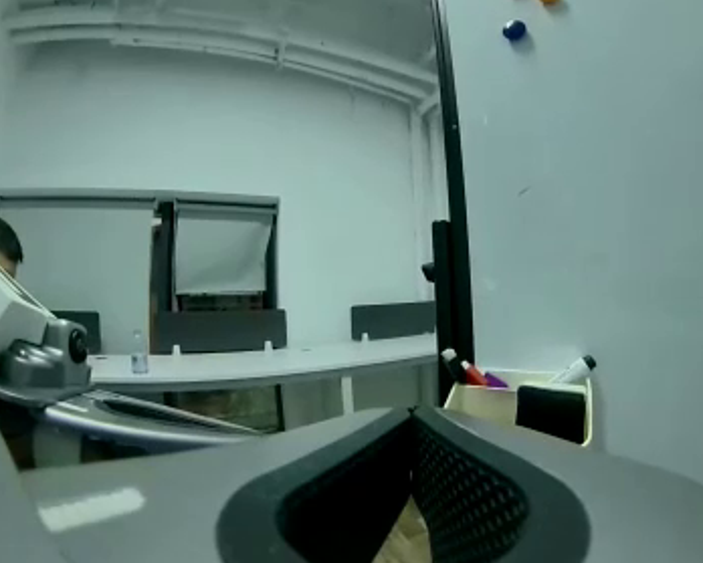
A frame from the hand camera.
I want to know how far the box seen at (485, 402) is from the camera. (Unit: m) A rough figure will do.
Roughly 0.25 m from the viewpoint.
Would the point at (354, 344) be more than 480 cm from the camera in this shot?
No
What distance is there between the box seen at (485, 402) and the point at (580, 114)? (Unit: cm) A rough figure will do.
Close to 30 cm.
